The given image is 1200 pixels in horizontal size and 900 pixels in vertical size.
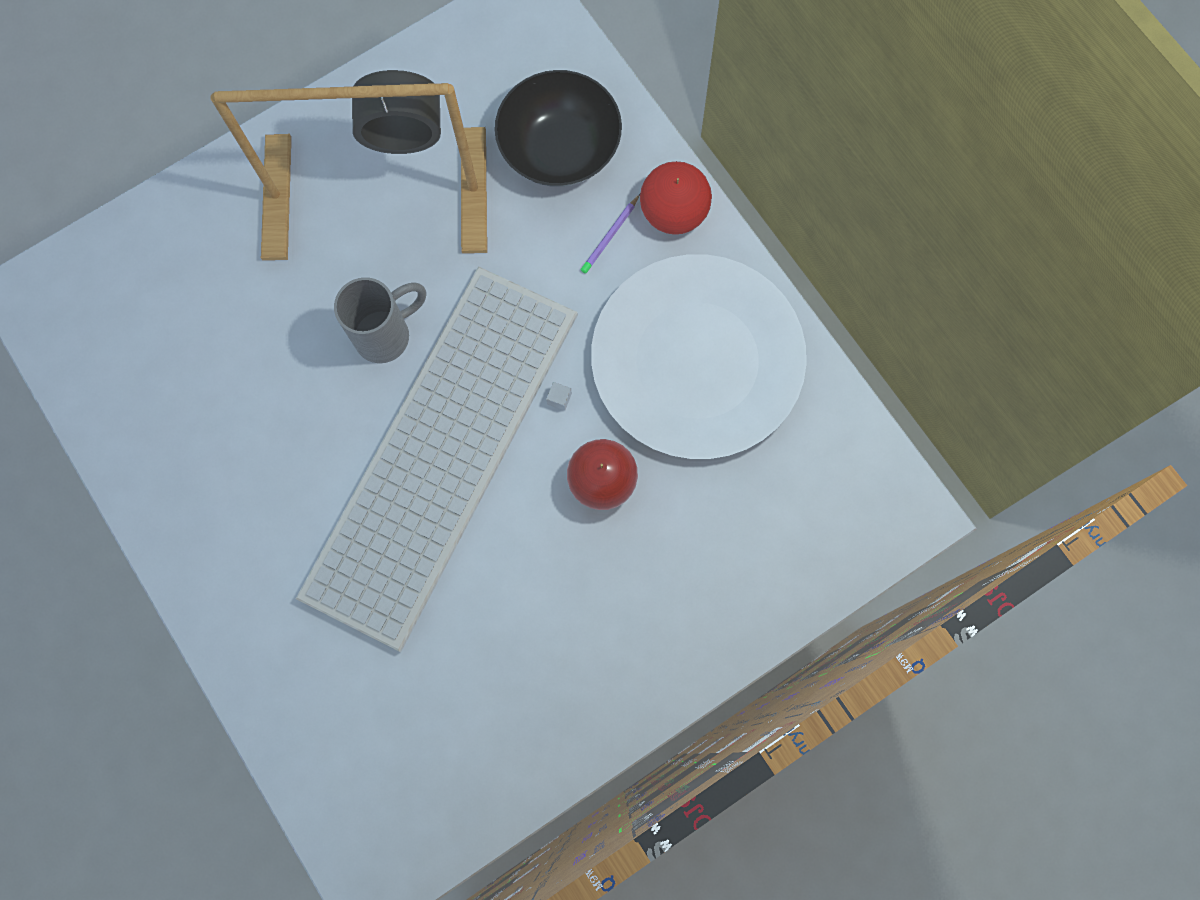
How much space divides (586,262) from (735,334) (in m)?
0.194

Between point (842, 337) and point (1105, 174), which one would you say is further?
point (842, 337)

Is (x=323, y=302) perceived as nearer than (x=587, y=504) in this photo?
No

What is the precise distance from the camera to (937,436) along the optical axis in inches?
87.59

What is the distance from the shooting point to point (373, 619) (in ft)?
4.412

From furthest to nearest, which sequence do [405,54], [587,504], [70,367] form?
[405,54] → [70,367] → [587,504]

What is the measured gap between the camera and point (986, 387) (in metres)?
1.930

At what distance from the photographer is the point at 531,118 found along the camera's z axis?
4.899 ft

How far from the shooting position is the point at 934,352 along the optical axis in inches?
79.82

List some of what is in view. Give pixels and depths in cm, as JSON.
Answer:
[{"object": "plate", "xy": [698, 356], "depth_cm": 142.6}, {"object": "keyboard", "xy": [437, 459], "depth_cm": 138.7}]

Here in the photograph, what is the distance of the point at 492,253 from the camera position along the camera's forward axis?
1464 mm

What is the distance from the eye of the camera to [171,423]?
4.654 ft

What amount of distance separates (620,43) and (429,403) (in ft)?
4.370

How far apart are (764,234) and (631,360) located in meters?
1.033

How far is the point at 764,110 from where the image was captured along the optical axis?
207.5 cm

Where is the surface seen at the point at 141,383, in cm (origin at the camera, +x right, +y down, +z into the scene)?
(-53.1, -7.7, 143.1)

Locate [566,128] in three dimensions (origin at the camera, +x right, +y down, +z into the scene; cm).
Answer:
(-4.1, -38.9, 149.7)

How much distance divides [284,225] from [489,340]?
0.287 meters
